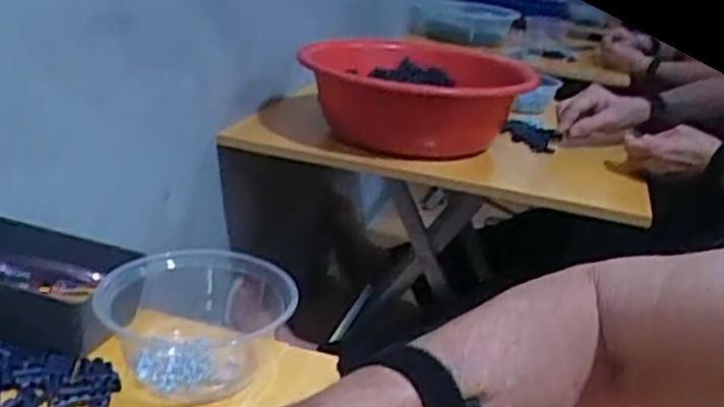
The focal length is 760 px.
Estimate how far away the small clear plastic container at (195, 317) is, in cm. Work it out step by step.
Endpoints: (91, 305), (297, 305)
Real size ≈ 15.1 cm
Apparent size = 297 - 91 = 206 px
Distance = focal length × real size / apparent size = 760 × 15.1 / 206 = 55.7 cm
